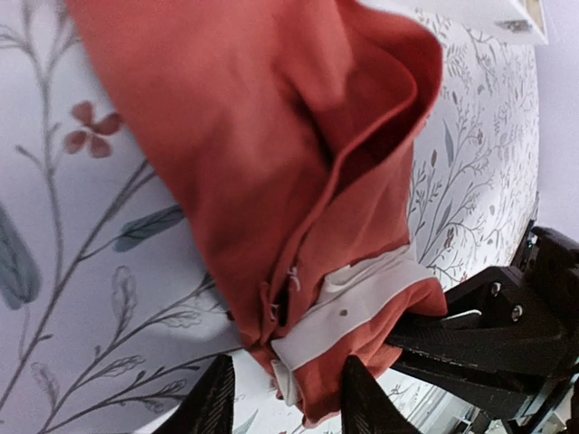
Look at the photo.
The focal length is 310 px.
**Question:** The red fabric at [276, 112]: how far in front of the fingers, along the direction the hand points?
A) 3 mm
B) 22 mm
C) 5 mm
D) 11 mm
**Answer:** B) 22 mm

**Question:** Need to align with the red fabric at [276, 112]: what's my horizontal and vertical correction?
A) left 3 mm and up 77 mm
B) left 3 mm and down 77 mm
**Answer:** A) left 3 mm and up 77 mm

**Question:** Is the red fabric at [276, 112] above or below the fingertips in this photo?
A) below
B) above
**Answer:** B) above

